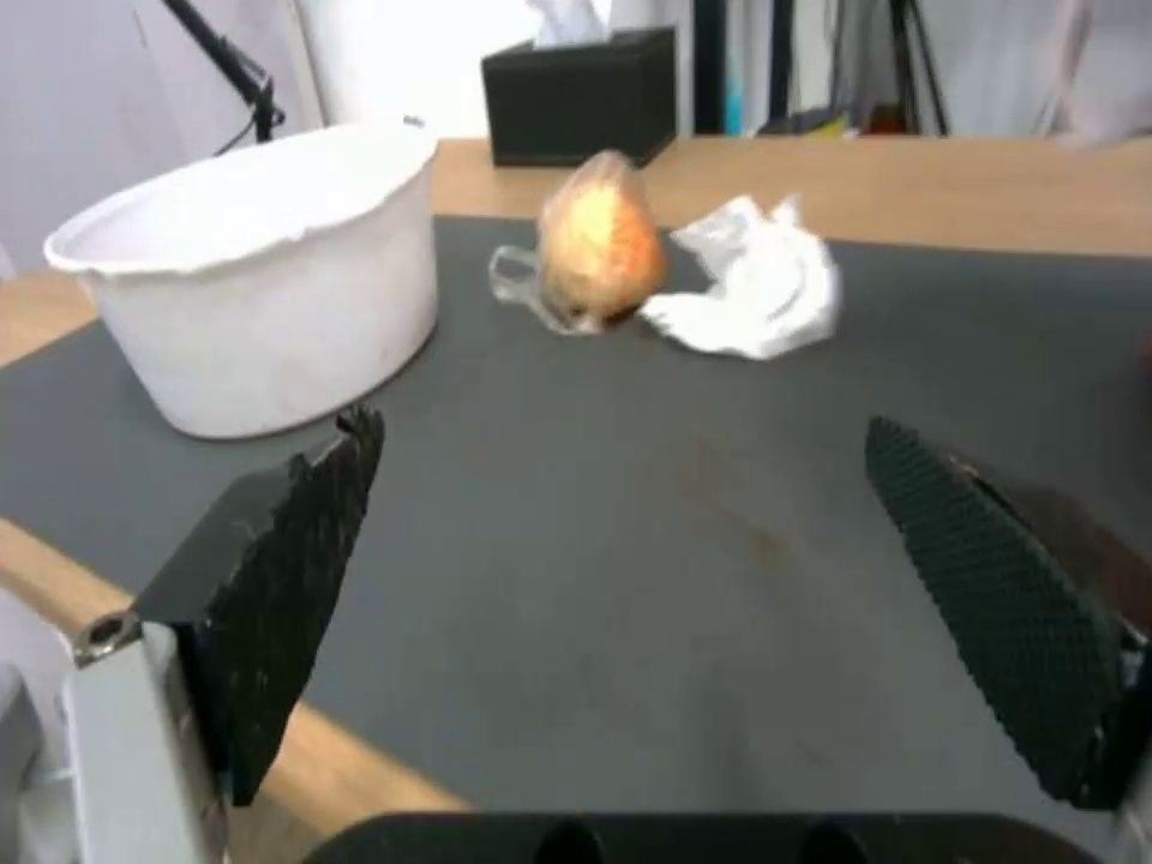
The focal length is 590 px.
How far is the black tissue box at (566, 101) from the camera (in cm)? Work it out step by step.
Real size ~ 22.5 cm
Edges: (487, 106), (674, 95)
Apparent size = sqrt((674 - 487)**2 + (106 - 95)**2) = 187 px
Distance = focal length * real size / apparent size = 590 * 22.5 / 187 = 71.0 cm
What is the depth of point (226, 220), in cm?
45.7
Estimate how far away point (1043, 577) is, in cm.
7.7
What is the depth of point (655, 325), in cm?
38.9
